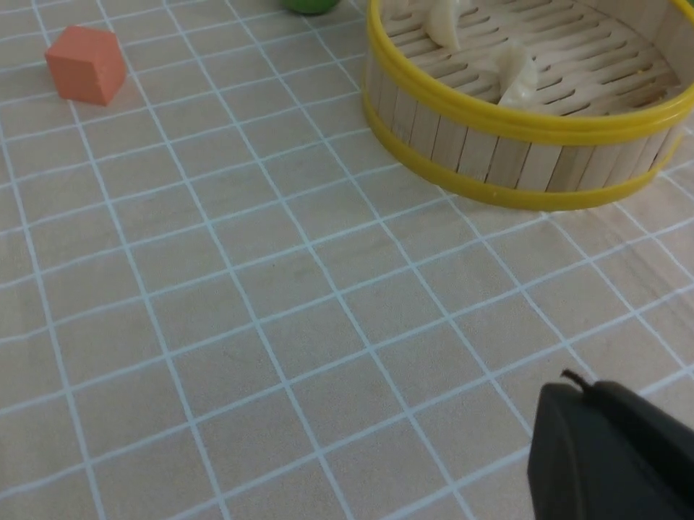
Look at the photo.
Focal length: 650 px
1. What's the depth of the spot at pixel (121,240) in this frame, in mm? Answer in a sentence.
From where the picture was taken, the spot at pixel (121,240) is about 372 millimetres away.
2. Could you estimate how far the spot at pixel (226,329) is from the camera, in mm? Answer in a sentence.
Relative to the camera, the spot at pixel (226,329) sits at a depth of 338 millimetres.
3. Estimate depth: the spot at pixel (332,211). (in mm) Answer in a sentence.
The distance between the lens and the spot at pixel (332,211) is 396 millimetres.
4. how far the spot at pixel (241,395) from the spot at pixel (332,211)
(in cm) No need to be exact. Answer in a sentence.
The spot at pixel (241,395) and the spot at pixel (332,211) sit about 13 centimetres from each other.
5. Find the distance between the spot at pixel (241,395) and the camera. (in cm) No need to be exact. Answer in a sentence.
The distance from the camera to the spot at pixel (241,395) is 32 centimetres.
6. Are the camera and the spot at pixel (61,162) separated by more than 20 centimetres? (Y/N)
Y
